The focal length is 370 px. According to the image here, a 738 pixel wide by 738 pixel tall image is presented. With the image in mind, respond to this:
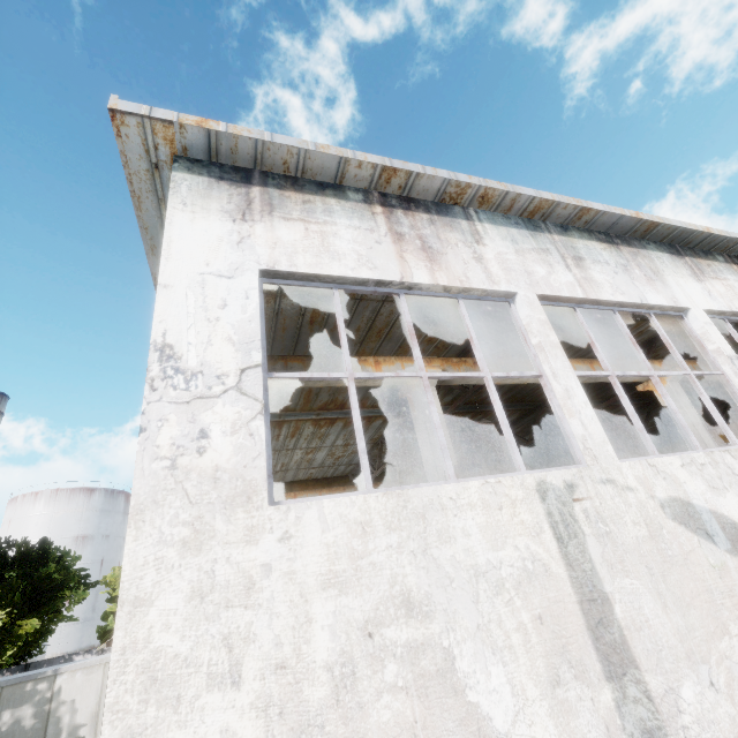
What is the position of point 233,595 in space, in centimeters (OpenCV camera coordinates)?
(-97, 163, 265)

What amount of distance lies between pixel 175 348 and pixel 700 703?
5.71m

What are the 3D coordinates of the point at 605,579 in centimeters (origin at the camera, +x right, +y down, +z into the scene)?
(231, 206, 360)

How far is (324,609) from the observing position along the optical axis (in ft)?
9.11

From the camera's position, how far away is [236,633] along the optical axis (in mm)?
2551

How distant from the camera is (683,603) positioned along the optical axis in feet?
12.2

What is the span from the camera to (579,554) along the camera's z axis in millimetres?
3656

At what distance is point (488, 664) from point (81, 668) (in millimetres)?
20834

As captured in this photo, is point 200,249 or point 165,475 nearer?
point 165,475

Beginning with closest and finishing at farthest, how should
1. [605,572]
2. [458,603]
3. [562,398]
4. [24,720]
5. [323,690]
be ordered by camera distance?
[323,690] → [458,603] → [605,572] → [562,398] → [24,720]

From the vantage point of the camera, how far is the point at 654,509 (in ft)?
13.9

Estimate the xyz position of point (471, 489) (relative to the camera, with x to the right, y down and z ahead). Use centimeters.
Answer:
(101, 119, 365)

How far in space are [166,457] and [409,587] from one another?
7.38 ft

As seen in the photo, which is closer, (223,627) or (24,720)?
(223,627)

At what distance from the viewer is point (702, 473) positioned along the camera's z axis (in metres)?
4.78

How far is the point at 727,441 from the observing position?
51.1ft

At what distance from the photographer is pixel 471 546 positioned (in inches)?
132

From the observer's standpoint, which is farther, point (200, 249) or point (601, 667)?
point (200, 249)

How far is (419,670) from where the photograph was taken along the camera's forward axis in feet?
9.07

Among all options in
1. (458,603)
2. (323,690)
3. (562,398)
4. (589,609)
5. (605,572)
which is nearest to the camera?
(323,690)

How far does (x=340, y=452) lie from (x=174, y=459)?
51.0 feet

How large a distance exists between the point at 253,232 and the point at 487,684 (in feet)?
16.4

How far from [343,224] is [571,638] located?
5.21 metres
